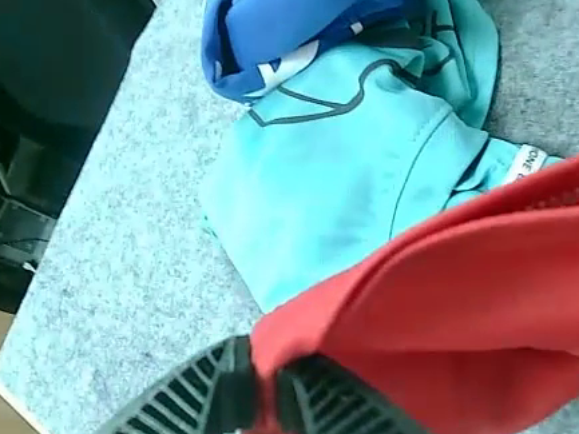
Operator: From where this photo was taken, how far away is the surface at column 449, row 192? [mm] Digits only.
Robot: 249
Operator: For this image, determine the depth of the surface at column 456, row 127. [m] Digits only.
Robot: 0.248
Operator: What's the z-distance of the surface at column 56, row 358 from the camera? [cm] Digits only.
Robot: 40.1
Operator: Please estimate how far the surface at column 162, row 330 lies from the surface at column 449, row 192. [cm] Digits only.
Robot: 19.0
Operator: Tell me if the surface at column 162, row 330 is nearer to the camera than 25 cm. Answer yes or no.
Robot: No
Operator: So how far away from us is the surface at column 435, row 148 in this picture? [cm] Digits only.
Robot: 24.8
